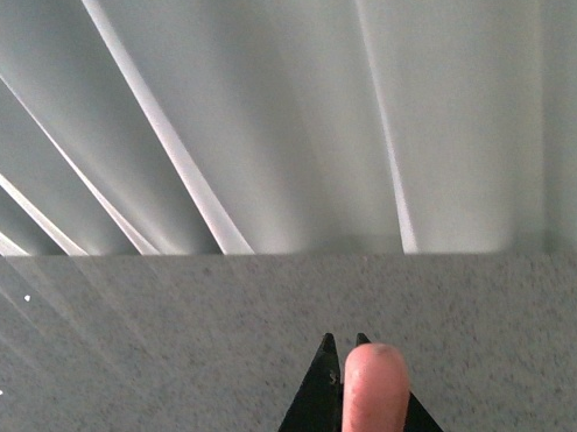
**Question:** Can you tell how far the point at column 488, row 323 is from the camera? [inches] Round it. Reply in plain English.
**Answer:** 13 in or so.

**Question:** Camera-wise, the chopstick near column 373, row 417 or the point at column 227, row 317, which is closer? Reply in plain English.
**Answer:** Closer: the chopstick near column 373, row 417

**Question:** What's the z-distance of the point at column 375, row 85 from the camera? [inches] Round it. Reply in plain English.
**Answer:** Somewhere near 12 in.

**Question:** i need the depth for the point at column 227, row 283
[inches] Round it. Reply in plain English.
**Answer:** Estimated at 19 in.

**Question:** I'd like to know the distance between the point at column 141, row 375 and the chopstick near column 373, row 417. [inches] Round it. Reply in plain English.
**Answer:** The distance is about 16 in.

